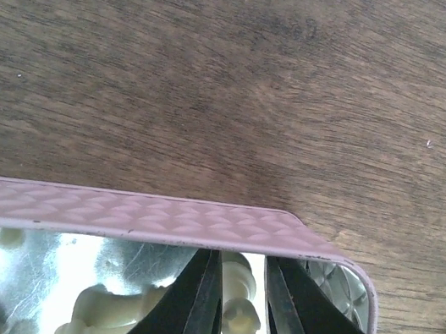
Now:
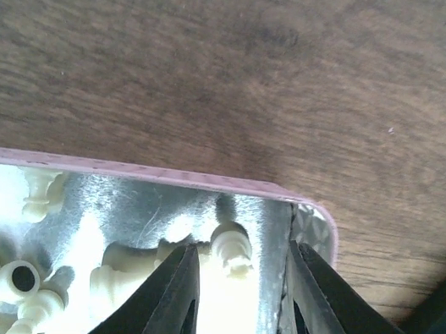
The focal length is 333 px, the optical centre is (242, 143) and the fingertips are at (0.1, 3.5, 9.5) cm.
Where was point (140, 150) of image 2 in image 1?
[120, 171]
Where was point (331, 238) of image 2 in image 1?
[369, 305]
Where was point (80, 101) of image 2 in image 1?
[43, 110]
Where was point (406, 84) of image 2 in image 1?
out of view
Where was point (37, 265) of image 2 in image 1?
out of view
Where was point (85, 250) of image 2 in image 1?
[50, 300]
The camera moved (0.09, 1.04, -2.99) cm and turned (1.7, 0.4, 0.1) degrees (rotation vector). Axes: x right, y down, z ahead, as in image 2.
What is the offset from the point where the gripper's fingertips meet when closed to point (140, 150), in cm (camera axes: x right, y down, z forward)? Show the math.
In image 1: (120, 171)
Lens distortion: small
With the camera's turn undone = (120, 171) rotated by (-1.7, -0.4, -0.1) degrees = (117, 181)
Shift in y = 181 − 150 = 31 px
Pixels from centre = 181 − 143 = 38 px
Depth = (focal length × move down − pixels from centre × move ahead) ÷ shift = (333 × 1.04 − 38 × (-2.99)) ÷ 31 = (346.32 − (-113.62)) ÷ 31 = 459.94 ÷ 31 = 14.8 cm
Right of the camera = (x − centre x) × depth ÷ focal length = (140 − 242) × 14.8 ÷ 333 = -4.5 cm
Down from the camera = (y − centre y) × depth ÷ focal length = (150 − 143) × 14.8 ÷ 333 = 0.3 cm
Offset = (right, down, depth) − fingertips = (-4.5, 0.3, 14.8) − (0.1, 3.5, 9.5) = (-4.6, -3.2, 5.3) cm
Between the fingers? no
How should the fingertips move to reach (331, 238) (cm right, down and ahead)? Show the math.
In image 1: (369, 305)
Lens distortion: small
With the camera's turn undone = (369, 305) rotated by (-1.7, -0.4, -0.1) degrees = (369, 317)
Shift in y = 317 − 238 = 79 px
Pixels from centre = 317 − 143 = 174 px
Depth = (focal length × move down − pixels from centre × move ahead) ÷ shift = (333 × 1.04 − 174 × (-2.99)) ÷ 79 = (346.32 − (-520.26)) ÷ 79 = 866.58 ÷ 79 = 11.0 cm
Right of the camera = (x − centre x) × depth ÷ focal length = (331 − 242) × 11.0 ÷ 333 = 2.9 cm
Down from the camera = (y − centre y) × depth ÷ focal length = (238 − 143) × 11.0 ÷ 333 = 3.1 cm
Offset = (right, down, depth) − fingertips = (2.9, 3.1, 11.0) − (0.1, 3.5, 9.5) = (2.8, -0.4, 1.5) cm
Between the fingers? maybe
